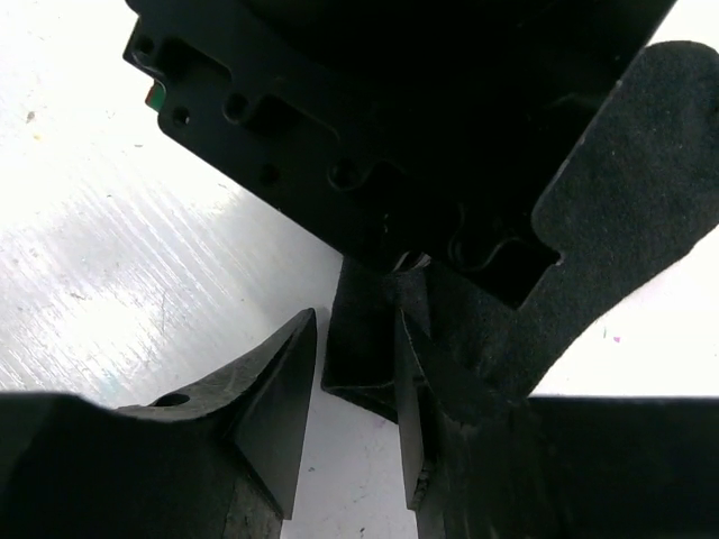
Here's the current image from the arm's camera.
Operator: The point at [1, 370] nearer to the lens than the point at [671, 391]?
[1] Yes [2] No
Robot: 1
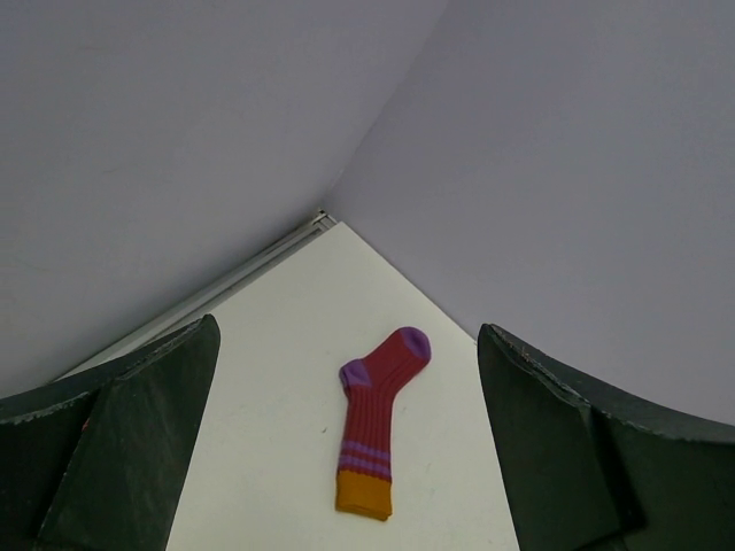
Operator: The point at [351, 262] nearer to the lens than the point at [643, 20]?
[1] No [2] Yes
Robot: 1
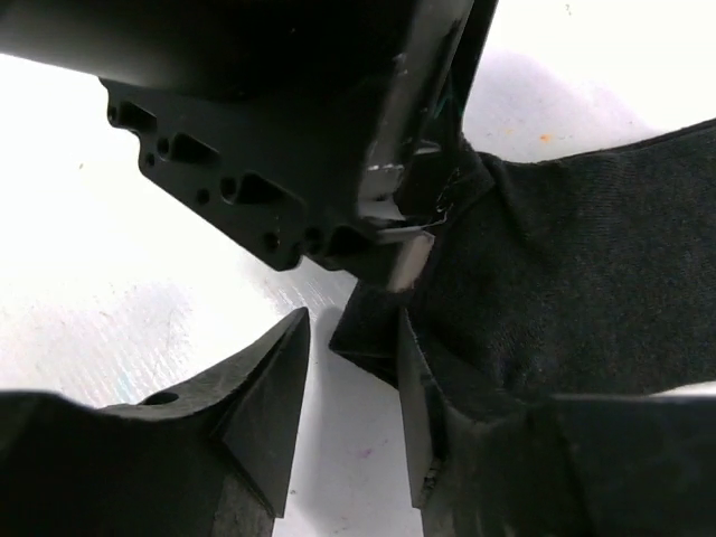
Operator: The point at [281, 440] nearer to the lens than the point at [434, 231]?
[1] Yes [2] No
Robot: 1
